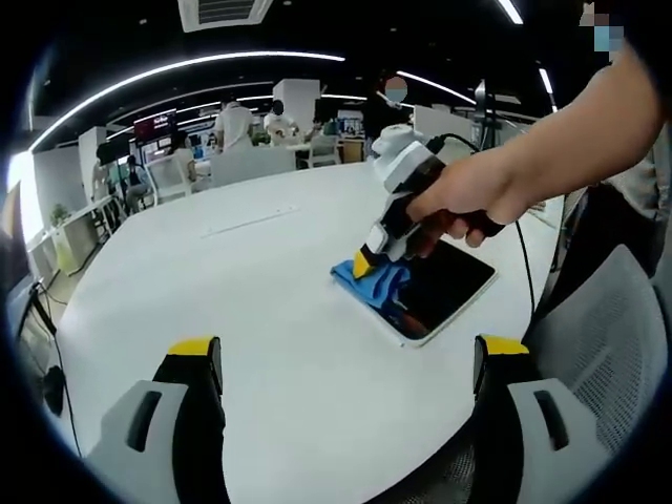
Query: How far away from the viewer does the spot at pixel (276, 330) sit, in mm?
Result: 270 mm
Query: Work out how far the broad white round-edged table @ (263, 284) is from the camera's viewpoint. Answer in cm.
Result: 35.2 cm
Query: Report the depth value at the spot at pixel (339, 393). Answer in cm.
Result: 19.6 cm
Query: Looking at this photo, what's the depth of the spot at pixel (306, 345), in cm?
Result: 24.9 cm
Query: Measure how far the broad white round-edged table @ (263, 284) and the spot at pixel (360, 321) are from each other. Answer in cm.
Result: 17.7 cm
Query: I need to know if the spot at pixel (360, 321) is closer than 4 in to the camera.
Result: no
